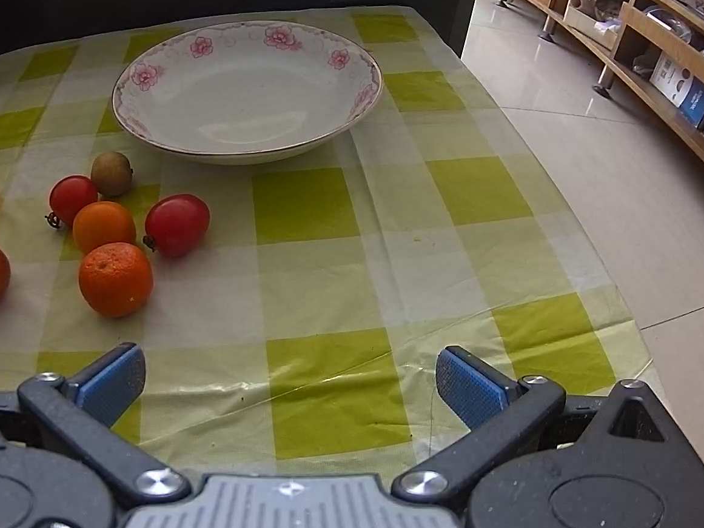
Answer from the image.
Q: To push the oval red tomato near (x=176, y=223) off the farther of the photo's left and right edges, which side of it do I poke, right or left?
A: Left
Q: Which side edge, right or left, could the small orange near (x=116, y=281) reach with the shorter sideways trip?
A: Left
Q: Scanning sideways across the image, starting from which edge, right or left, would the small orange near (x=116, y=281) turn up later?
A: Right
